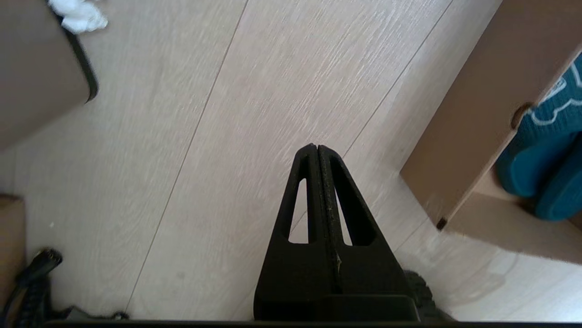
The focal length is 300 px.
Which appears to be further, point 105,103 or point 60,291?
point 60,291

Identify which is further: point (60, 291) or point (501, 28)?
point (60, 291)

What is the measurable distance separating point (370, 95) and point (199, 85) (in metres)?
0.195

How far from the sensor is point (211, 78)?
31.7 cm

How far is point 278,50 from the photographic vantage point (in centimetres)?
30.9

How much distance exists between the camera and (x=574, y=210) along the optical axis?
0.421 meters

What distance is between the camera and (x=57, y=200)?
0.378m

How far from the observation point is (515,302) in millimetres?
613

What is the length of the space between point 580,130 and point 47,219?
2.325 ft

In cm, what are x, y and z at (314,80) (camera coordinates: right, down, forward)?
(2.7, -9.9, 33.1)

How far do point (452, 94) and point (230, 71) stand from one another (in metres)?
0.260

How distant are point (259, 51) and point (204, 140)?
122 millimetres

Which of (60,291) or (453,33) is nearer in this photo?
(453,33)

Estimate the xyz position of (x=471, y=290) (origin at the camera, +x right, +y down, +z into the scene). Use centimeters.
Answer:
(35.8, 23.9, 57.8)

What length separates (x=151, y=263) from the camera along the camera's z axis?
46.0 centimetres

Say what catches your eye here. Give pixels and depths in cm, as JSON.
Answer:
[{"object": "shoebox", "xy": [473, 114], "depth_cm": 31.6}]

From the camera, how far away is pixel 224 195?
398 millimetres

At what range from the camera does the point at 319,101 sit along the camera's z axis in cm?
34.4
